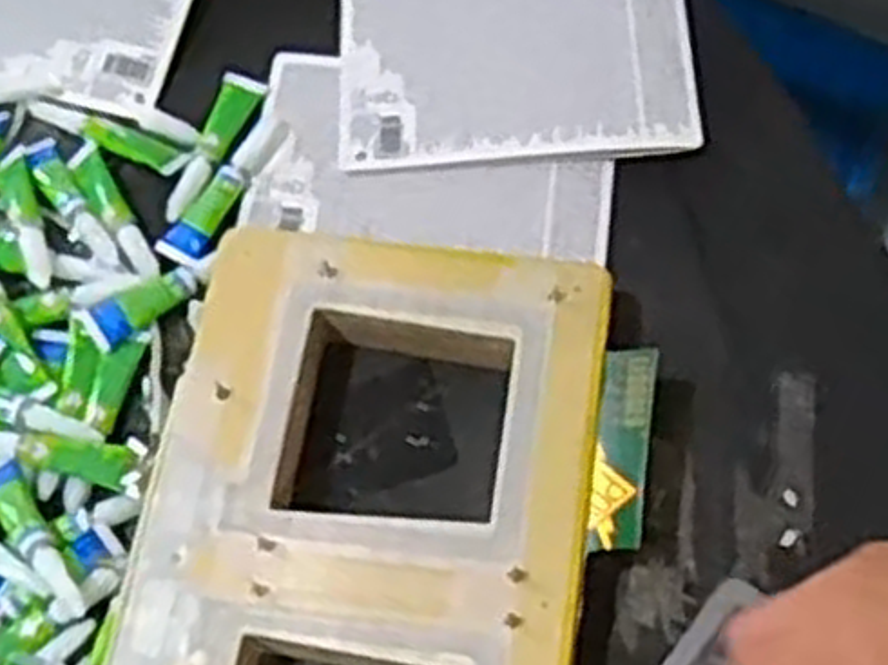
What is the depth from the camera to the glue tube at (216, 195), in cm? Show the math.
Opposite edges: (285, 125), (171, 261)
Actual size across the line of sight: about 8.2 cm
Size in pixels = sqrt((285 - 171)^2 + (261 - 125)^2) = 177 px
Focal length: about 1330 px
Depth = focal length * actual size / size in pixels = 1330 * 8.2 / 177 = 61.6 cm
